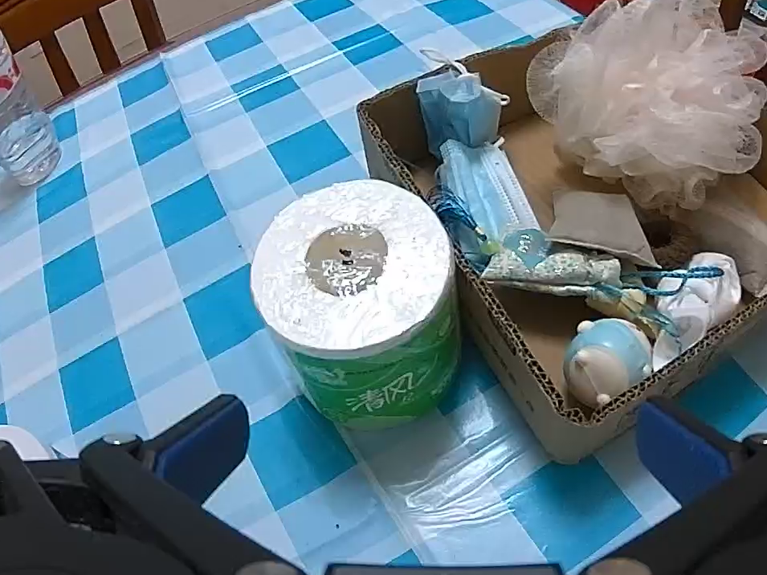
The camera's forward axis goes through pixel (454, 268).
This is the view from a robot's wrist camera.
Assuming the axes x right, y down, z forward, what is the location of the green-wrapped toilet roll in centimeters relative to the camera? (-4.2, 0.4, 28.1)
